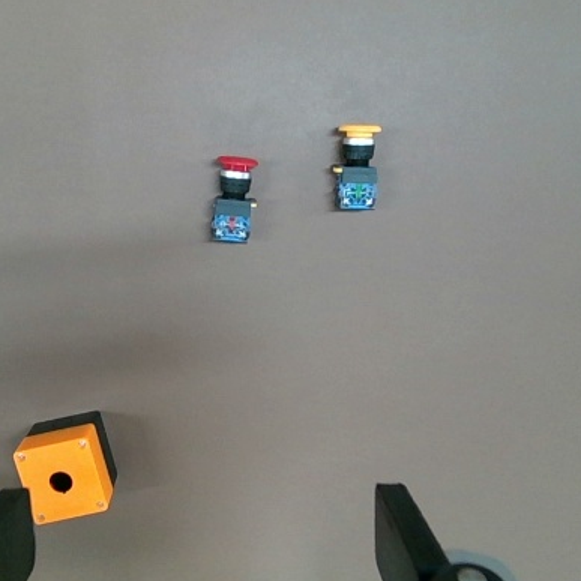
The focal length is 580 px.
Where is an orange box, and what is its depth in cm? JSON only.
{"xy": [63, 458], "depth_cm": 53.6}
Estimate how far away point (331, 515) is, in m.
0.63
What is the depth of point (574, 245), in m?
0.58
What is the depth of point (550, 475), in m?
0.63
